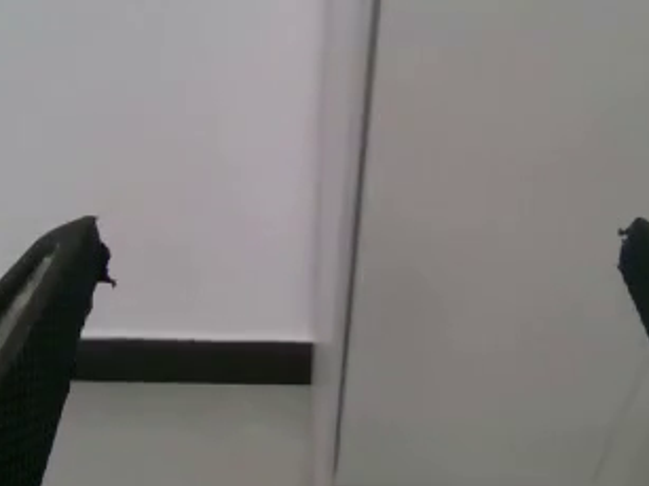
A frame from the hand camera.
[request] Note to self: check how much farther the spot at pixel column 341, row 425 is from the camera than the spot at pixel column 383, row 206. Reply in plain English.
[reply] Roughly 11.6 centimetres.
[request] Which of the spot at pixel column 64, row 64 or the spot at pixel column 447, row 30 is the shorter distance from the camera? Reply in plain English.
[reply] The spot at pixel column 447, row 30 is nearer.
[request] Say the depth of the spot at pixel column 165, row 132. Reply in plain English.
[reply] Somewhere near 67.3 centimetres.
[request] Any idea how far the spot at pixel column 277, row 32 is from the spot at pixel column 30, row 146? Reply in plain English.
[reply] Looks like 26.7 centimetres.
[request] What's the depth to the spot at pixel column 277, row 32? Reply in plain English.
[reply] 62.9 centimetres.
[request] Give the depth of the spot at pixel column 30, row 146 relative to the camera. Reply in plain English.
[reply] It's 67.5 centimetres away.
